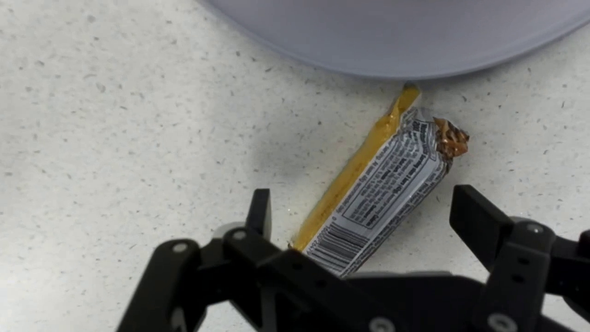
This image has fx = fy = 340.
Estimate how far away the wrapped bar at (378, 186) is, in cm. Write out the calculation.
True size ≈ 4.1 cm
Edges: (347, 162), (410, 211)
Apparent size = √((410 - 347)² + (211 - 162)²) = 80 px
Distance from the camera = focal length × true size / apparent size = 340 × 4.1 / 80 = 17.4 cm
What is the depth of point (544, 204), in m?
0.21
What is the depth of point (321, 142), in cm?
18.3
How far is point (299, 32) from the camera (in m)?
0.15
